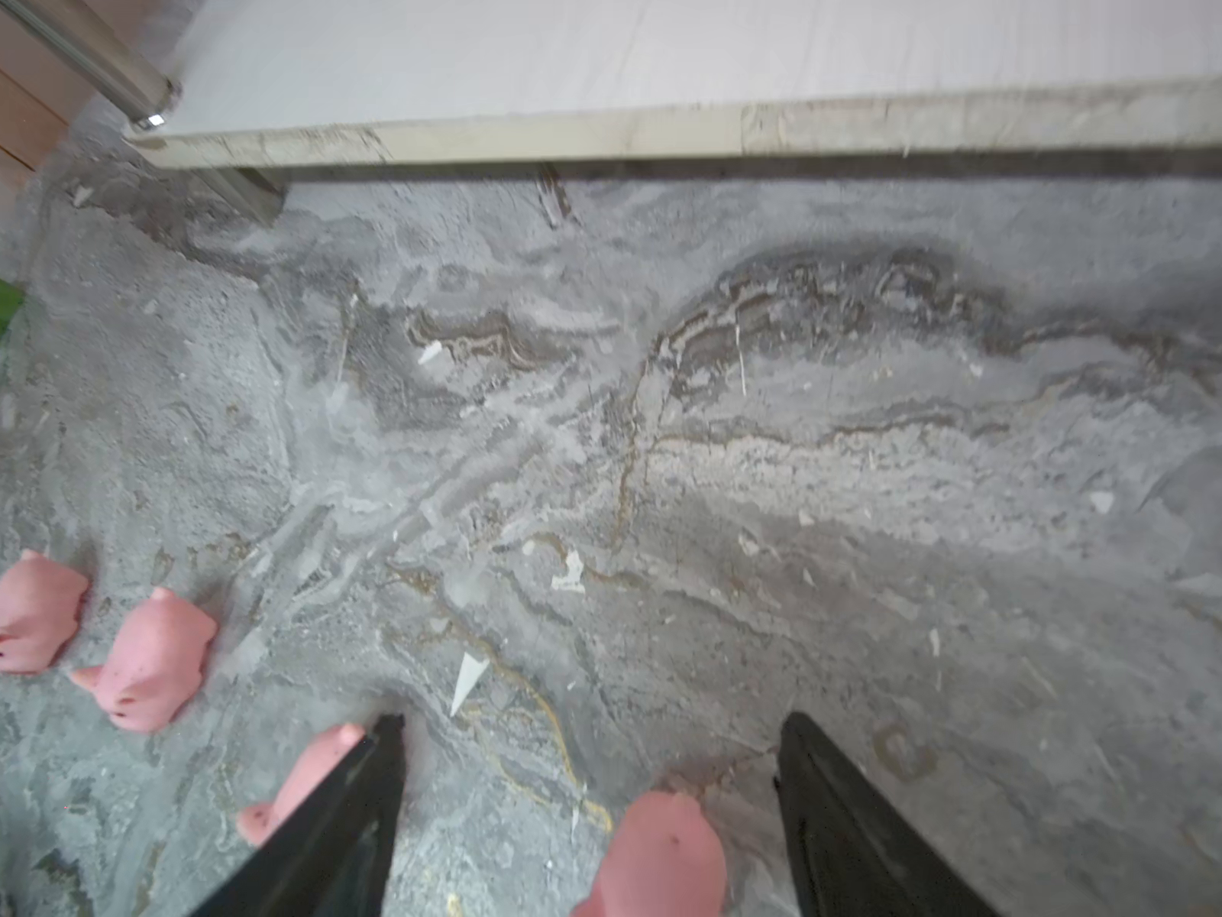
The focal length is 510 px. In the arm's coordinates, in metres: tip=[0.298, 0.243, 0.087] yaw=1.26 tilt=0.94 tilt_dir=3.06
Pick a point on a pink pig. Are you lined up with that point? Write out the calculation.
Pink pig: at (654, 857)
Going straight down, the gripper lands at: (669, 731)
Gap right in the picture ≈ -0.001 m
Gap up in the picture ≈ -0.026 m
Picture right, in the arm's axes = (cos(yaw), sin(yaw)) = (cos(1.26), sin(1.26)) = (0.306, 0.952)
Picture up, in the arm's axes = (-sin(yaw), cos(yaw)) = (-0.952, 0.306)
Move = gap right · picture right + gap up · picture up = -0.001 · (0.306, 0.952) + (-0.026) · (-0.952, 0.306) = (0.024, -0.009) m
Goal = tip + move = (0.298, 0.243) + (0.024, -0.009) = (0.322, 0.234) m
Distance to move = √(0.024² + (-0.009)²) = 0.026 m
Lined up (within 0.02 m)? 0.026 ≥ 0.02, so no
